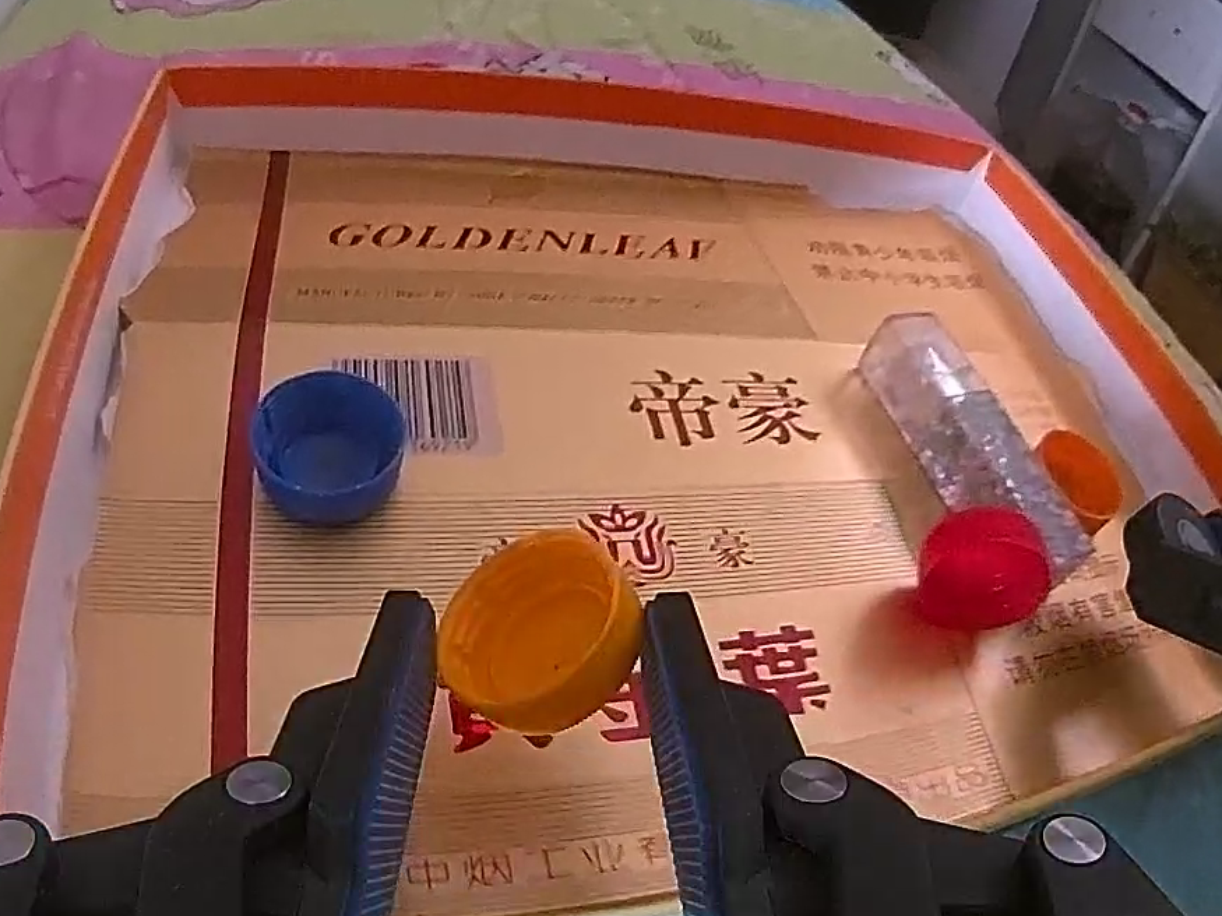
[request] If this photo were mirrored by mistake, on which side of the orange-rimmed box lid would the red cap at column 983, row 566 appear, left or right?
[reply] left
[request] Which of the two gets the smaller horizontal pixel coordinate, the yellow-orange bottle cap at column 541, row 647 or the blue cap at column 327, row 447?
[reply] the blue cap
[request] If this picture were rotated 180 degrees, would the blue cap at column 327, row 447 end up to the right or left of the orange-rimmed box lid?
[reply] right
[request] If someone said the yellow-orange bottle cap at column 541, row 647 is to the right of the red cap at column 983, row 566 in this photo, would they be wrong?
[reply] yes
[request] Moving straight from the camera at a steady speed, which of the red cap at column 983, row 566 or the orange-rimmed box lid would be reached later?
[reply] the orange-rimmed box lid
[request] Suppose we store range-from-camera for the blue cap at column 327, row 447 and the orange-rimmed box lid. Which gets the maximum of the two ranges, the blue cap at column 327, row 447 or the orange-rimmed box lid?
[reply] the orange-rimmed box lid
